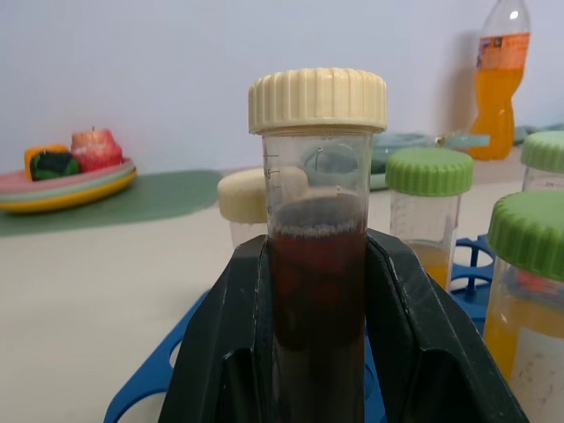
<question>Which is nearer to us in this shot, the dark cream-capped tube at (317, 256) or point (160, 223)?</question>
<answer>The dark cream-capped tube at (317, 256).</answer>
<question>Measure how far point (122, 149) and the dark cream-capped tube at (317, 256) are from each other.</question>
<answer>56.7cm.</answer>
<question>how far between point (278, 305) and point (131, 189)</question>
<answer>49.2cm.</answer>
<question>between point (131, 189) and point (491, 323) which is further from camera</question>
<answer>Point (131, 189).</answer>
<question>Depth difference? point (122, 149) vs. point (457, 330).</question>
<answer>50.5cm.</answer>
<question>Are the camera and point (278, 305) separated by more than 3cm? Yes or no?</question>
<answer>Yes.</answer>
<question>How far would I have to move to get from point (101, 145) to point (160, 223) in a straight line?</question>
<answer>21.0cm.</answer>
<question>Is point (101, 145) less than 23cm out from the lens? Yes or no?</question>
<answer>No.</answer>
